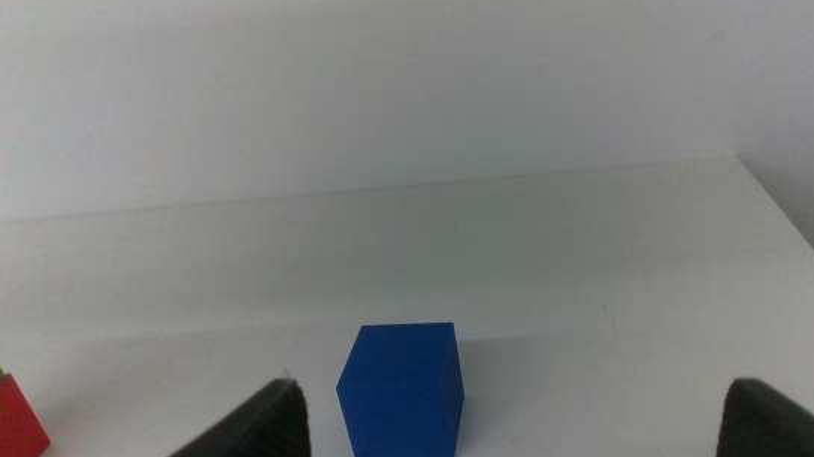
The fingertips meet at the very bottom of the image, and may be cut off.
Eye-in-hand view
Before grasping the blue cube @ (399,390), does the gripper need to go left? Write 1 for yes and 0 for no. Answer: 1
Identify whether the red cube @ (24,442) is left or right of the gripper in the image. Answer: Left.
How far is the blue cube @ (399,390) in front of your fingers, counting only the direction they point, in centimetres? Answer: 16.6 centimetres.
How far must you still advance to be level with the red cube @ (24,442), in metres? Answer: 0.198 metres.
